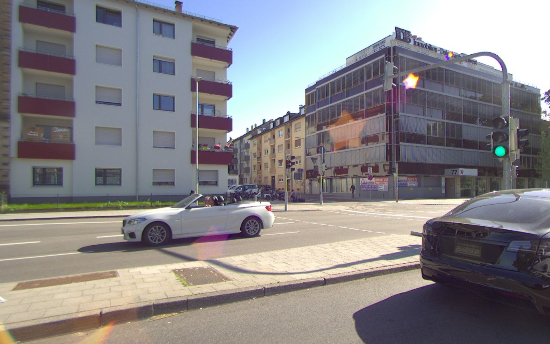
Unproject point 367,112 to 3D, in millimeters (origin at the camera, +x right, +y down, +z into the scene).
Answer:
(11340, -6980, 39635)

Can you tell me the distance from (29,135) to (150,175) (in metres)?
7.48

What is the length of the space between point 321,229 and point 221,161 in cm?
1803

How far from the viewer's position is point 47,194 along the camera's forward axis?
2233 centimetres

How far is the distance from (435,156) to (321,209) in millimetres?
26384

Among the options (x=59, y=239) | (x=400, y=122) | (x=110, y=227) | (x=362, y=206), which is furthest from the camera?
(x=400, y=122)

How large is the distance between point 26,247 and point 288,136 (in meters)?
50.6

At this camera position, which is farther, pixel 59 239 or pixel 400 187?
pixel 400 187

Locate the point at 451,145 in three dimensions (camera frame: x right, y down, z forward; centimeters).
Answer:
(2258, -323, 4078)

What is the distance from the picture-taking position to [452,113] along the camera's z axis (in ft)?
137

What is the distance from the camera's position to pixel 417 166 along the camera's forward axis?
125 ft

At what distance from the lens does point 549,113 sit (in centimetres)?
4530

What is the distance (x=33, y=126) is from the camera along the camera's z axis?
2192cm

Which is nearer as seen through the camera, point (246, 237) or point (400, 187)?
point (246, 237)

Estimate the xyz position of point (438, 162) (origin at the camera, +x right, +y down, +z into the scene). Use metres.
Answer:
(20.39, -1.09, 39.79)

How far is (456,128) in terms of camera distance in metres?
42.2

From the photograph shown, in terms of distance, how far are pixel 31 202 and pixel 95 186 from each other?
3.67 meters

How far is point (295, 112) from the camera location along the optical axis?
62.7 meters

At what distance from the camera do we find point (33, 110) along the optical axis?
22.0 m

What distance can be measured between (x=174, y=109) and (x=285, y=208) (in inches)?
719

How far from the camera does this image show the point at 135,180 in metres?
24.3

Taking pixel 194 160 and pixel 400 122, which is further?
pixel 400 122

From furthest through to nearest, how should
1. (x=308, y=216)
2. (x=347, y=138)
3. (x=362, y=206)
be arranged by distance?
(x=347, y=138), (x=362, y=206), (x=308, y=216)
